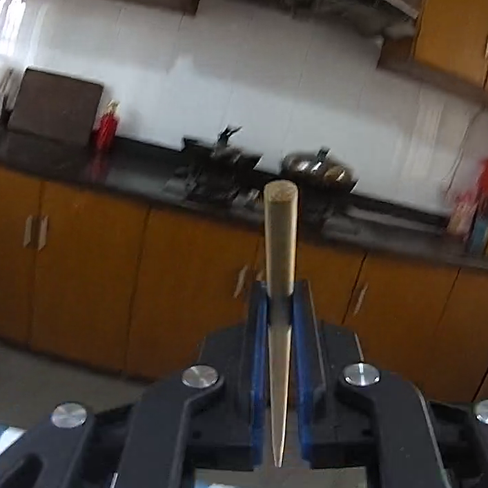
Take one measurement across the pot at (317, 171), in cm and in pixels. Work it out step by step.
True span ~ 28.0 cm
Edges: (282, 160), (354, 173)
Span in the image = sqrt((354 - 282)**2 + (173 - 160)**2) = 73 px
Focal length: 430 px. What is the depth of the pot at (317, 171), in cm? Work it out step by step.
Distance = focal length * true span / span in the image = 430 * 28.0 / 73 = 164.9 cm
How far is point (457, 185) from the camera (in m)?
2.067
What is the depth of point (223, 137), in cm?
152.2
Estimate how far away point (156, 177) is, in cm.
152.9
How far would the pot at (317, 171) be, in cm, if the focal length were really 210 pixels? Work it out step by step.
Distance = focal length * true span / span in the image = 210 * 28.0 / 73 = 80.5 cm
